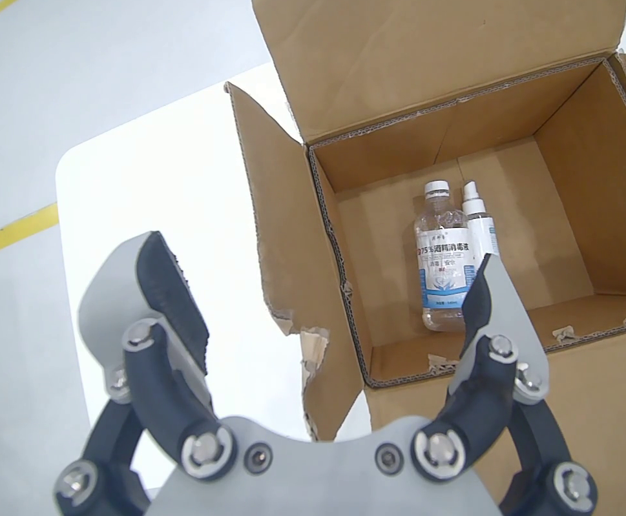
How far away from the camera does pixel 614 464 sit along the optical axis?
0.190m

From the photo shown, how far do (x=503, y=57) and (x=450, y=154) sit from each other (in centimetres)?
15.3

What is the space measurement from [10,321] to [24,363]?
0.633 feet

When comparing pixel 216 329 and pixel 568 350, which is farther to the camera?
pixel 216 329

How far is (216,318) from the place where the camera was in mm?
473

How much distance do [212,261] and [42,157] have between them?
144.6 centimetres

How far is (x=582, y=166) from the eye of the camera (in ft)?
1.068

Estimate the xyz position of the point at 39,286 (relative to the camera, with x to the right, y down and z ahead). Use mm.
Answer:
(-1146, 121, 1291)

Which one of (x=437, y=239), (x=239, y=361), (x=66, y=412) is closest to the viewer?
(x=437, y=239)

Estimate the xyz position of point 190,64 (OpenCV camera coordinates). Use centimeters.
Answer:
(-51.4, -81.1, 124.4)

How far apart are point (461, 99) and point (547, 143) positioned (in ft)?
0.641

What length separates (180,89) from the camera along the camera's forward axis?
1.243 m

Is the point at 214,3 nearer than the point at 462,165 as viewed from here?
No

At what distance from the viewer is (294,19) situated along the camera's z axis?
228mm

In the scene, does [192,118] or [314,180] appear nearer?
[314,180]

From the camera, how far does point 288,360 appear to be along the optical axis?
0.446 meters

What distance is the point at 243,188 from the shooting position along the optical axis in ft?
1.577

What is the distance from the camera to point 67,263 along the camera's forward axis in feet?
1.756

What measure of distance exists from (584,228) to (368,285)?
27.9 centimetres

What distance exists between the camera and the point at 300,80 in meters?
0.258

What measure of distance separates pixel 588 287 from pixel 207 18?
1.603m

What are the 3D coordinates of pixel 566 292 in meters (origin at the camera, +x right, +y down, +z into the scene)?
(0.323, 0.045, 0.370)

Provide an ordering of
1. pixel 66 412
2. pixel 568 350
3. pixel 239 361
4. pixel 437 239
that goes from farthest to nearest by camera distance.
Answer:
pixel 66 412
pixel 239 361
pixel 437 239
pixel 568 350
